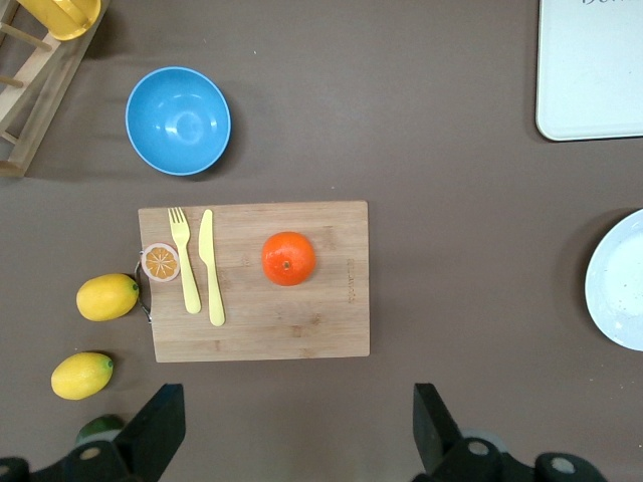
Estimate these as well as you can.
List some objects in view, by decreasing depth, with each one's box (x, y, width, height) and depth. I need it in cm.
wooden cutting board: [139, 201, 231, 162], 58.6 cm
white plate: [585, 210, 58, 140], 58.6 cm
orange slice: [141, 243, 39, 39], 56.5 cm
yellow knife: [199, 209, 26, 117], 56.3 cm
yellow fork: [169, 208, 32, 106], 55.6 cm
yellow lemon: [51, 352, 63, 48], 55.5 cm
blue bowl: [126, 66, 105, 110], 53.5 cm
yellow lemon: [76, 273, 63, 48], 53.5 cm
wooden rack: [0, 0, 111, 177], 51.6 cm
orange tangerine: [262, 232, 54, 54], 51.3 cm

